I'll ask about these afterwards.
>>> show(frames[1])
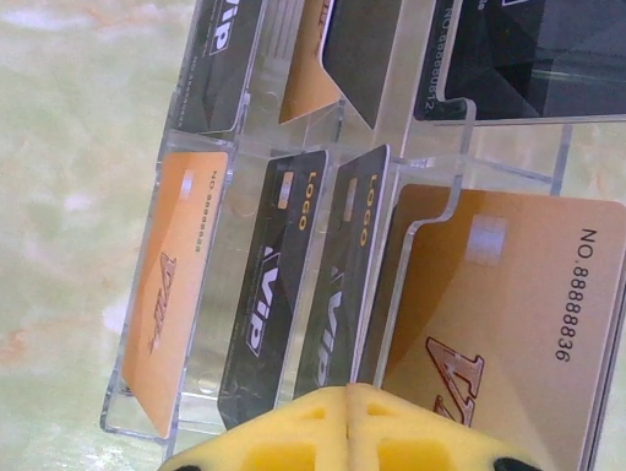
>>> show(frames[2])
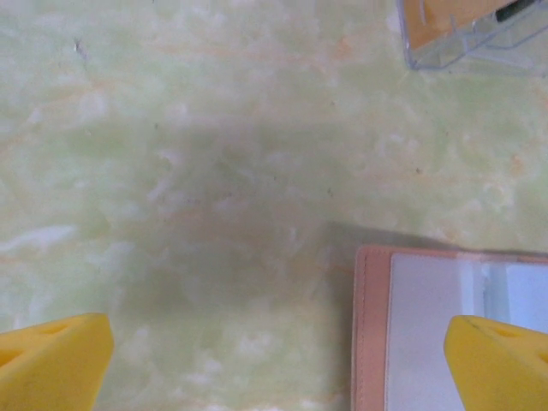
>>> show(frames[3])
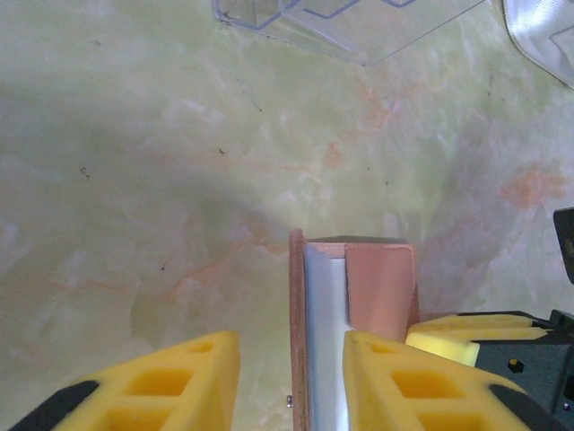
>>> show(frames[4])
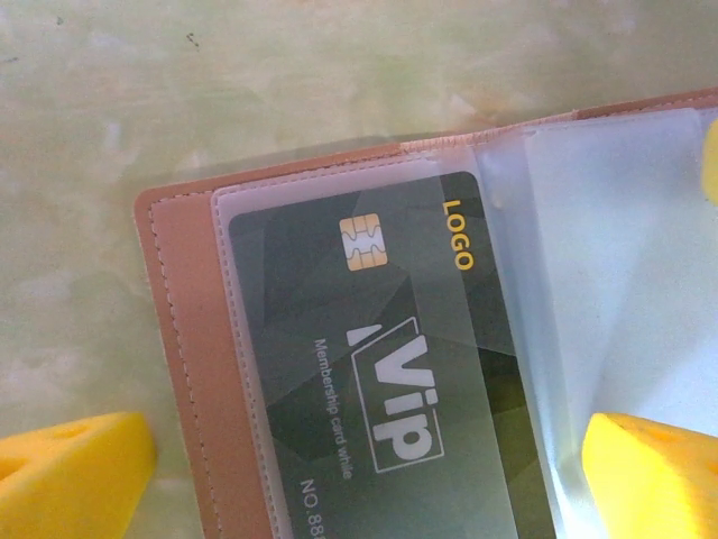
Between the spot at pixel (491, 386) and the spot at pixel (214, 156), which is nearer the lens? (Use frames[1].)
The spot at pixel (491, 386)
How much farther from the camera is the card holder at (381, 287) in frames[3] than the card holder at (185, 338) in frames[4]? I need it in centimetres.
9.5 cm
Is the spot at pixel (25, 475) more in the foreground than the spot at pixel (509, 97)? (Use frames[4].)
Yes
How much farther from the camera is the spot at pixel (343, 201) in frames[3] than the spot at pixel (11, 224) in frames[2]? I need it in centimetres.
4.9 cm
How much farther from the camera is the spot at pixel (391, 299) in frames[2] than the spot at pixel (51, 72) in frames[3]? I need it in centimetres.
4.1 cm
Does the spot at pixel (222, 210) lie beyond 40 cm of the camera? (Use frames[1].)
No
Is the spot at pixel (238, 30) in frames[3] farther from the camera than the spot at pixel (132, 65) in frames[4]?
Yes
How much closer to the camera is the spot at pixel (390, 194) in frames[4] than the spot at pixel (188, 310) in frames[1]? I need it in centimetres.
5.0 cm
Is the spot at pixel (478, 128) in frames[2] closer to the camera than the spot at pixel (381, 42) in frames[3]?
Yes
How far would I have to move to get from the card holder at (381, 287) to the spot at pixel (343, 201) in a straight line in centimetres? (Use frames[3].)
5.1 cm
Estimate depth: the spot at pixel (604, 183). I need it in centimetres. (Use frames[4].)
10.2 cm
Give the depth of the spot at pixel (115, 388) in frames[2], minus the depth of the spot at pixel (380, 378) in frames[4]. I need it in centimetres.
4.7 cm
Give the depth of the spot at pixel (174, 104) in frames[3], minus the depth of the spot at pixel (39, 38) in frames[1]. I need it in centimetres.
-3.9 cm
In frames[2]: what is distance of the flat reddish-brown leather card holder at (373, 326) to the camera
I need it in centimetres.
15.9 cm
